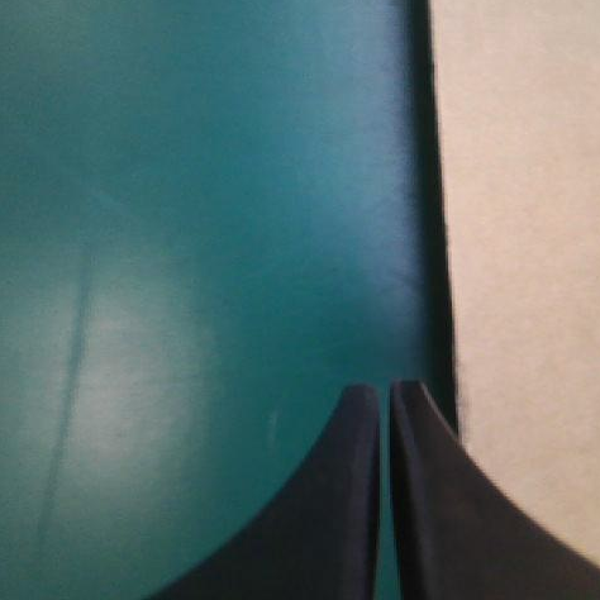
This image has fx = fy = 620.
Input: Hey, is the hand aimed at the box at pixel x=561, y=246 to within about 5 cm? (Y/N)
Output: N
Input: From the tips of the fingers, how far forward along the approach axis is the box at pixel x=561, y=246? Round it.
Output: 4 in
